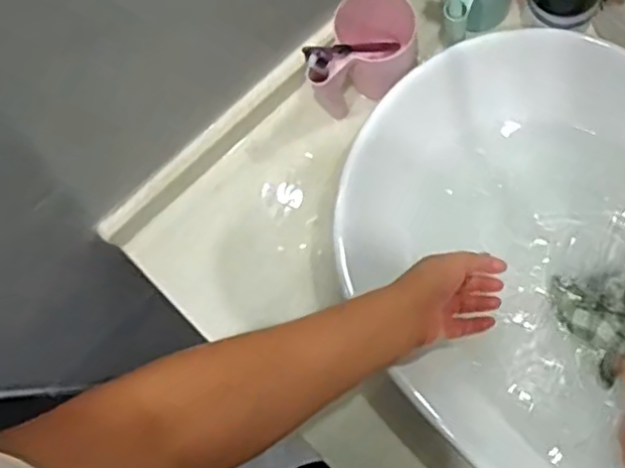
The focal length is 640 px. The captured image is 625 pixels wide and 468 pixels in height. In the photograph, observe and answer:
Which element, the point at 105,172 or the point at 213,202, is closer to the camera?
the point at 105,172

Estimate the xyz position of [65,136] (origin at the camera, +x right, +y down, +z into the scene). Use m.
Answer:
(-0.181, -0.078, 0.546)

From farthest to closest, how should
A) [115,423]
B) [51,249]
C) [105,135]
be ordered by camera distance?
[51,249] > [105,135] > [115,423]

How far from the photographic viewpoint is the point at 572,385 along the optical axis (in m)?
0.585

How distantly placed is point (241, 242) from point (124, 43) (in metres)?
0.228

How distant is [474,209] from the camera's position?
25.43 inches

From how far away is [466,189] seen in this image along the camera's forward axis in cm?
64.3

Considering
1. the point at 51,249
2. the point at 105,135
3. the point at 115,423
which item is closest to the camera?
the point at 115,423

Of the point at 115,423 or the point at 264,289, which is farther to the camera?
the point at 264,289

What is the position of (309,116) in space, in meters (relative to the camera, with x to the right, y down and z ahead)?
(0.001, -0.123, 0.678)

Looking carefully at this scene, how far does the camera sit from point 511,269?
0.642 m

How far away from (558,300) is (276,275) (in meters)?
0.280

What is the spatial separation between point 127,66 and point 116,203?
0.154m

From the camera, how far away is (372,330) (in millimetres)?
466

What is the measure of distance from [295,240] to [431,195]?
0.143m

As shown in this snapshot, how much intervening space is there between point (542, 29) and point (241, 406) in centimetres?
44.6

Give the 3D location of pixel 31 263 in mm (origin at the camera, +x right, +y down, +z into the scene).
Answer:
(-231, 22, 629)

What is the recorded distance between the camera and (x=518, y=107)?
2.054 feet

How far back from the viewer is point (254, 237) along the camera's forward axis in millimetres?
671

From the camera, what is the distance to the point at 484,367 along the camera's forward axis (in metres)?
0.615

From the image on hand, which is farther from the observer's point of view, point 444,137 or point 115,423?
point 444,137

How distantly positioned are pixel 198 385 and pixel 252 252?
282 millimetres

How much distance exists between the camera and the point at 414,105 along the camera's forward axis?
0.608 metres
